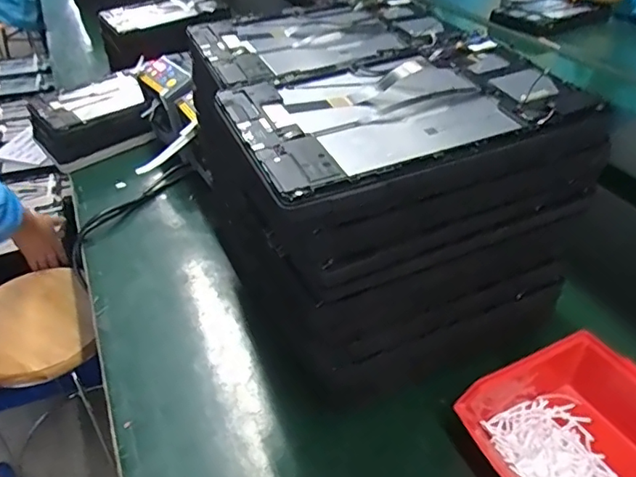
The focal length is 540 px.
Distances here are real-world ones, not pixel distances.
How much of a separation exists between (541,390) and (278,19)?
1.426 ft

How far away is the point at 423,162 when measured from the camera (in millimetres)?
346

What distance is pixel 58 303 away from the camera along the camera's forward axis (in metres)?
0.98

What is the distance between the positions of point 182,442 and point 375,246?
256 mm

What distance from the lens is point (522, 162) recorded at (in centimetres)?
38.0

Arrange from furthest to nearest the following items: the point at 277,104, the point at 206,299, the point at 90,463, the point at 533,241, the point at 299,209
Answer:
the point at 90,463 → the point at 206,299 → the point at 533,241 → the point at 277,104 → the point at 299,209

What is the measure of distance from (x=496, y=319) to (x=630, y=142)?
4.213 ft

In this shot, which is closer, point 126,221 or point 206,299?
point 206,299

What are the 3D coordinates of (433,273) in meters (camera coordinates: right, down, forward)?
(0.085, 0.026, 0.410)

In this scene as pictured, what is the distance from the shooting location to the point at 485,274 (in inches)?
17.47

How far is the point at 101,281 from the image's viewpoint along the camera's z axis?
640 millimetres

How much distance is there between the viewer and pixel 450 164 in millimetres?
353

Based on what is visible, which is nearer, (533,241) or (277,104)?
(277,104)

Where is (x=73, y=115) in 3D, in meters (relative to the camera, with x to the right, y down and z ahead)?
(-0.392, -0.197, 0.834)

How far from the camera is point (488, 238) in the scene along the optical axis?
414 millimetres

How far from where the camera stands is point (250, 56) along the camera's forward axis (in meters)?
0.47

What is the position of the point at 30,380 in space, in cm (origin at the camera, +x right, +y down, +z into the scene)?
(-49.6, 24.6, 88.5)

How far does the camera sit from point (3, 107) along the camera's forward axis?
1.70 metres

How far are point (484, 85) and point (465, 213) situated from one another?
0.10 meters

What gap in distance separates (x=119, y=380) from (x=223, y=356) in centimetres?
10.5

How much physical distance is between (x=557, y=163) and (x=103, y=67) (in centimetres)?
106.4

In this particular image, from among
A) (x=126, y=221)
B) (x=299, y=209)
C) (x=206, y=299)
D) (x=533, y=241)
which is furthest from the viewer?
(x=126, y=221)

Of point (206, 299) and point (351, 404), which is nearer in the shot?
point (351, 404)
